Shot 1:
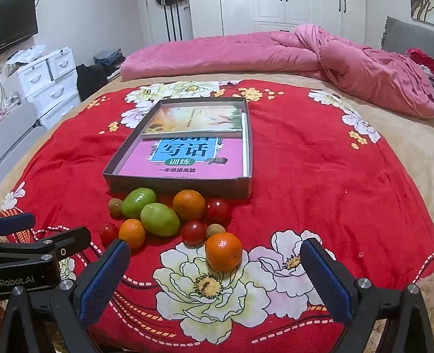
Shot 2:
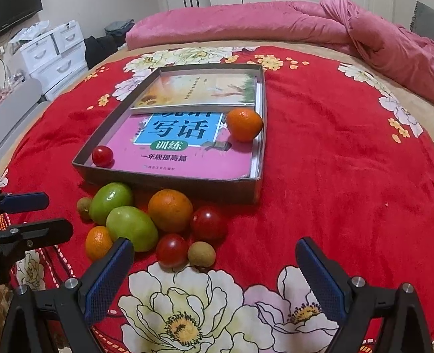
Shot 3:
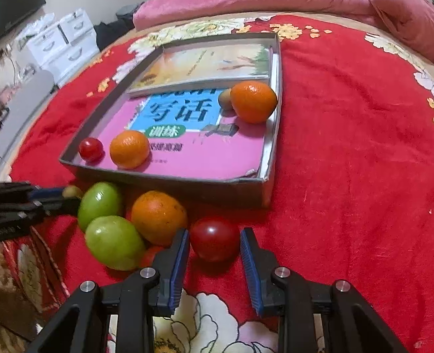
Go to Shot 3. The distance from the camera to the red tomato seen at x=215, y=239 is 117 mm.
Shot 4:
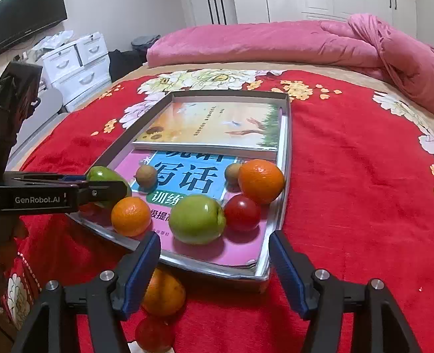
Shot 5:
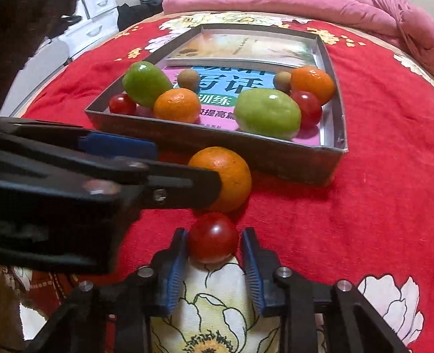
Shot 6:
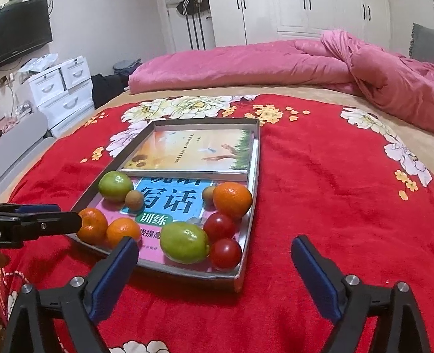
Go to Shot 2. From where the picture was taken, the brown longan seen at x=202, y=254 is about 159 mm away.
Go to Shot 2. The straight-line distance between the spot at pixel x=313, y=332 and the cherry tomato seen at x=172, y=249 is 136 mm.
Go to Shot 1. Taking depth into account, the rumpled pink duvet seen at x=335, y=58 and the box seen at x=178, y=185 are 682 mm apart.
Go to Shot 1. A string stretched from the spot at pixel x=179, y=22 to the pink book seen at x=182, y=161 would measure 3450 mm.
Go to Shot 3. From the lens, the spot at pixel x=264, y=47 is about 281 mm away.
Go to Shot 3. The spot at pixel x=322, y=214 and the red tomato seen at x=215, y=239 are 75 mm apart.
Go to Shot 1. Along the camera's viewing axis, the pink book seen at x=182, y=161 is 341 mm out.
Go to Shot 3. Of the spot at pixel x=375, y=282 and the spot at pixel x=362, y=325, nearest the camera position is the spot at pixel x=362, y=325.
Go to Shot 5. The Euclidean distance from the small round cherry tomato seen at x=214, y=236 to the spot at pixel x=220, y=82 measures 176 mm.
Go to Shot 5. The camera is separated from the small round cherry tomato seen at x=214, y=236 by 107 mm.
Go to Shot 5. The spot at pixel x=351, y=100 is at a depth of 179 mm.
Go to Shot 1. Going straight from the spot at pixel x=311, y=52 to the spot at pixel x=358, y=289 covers 948 mm.
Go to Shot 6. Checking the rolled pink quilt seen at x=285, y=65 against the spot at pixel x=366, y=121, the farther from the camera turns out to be the rolled pink quilt seen at x=285, y=65.
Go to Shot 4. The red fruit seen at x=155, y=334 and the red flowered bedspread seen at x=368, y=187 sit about 245 mm from each other.
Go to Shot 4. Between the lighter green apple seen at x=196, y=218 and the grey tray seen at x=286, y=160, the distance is 112 mm.
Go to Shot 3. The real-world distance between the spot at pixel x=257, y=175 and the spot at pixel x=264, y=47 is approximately 253 mm.
